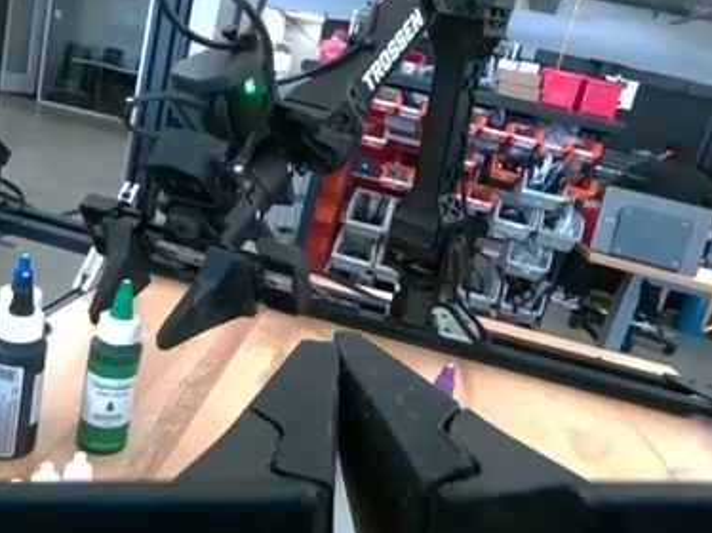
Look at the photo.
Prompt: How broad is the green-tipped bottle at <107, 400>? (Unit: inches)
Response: ~1.2 inches.

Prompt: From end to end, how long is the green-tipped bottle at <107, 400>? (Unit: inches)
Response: ~4.7 inches.

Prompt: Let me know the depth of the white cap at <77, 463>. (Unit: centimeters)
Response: ~33.9 centimeters.

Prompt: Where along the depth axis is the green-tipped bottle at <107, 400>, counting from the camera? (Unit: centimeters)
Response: ~40.9 centimeters.

